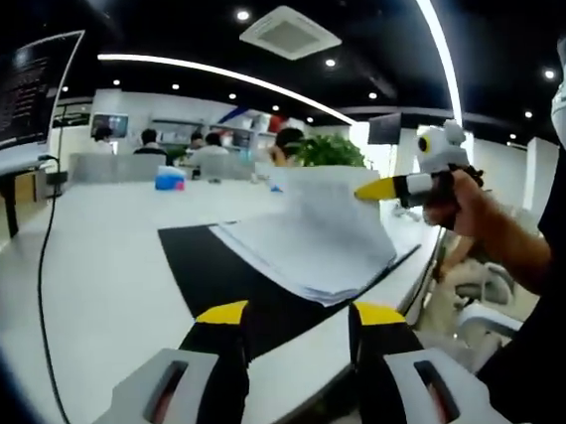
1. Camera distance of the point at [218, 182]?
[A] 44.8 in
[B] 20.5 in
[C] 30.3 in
[A] 44.8 in
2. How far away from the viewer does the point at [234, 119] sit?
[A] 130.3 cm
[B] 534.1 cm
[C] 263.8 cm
[B] 534.1 cm
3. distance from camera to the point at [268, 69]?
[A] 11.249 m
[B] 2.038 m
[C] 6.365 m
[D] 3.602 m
[D] 3.602 m
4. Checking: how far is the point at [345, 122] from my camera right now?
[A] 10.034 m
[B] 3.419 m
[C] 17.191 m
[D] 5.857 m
[D] 5.857 m
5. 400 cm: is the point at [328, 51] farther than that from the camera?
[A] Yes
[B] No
[B] No
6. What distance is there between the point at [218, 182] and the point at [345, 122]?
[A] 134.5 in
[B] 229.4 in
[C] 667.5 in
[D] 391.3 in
[B] 229.4 in
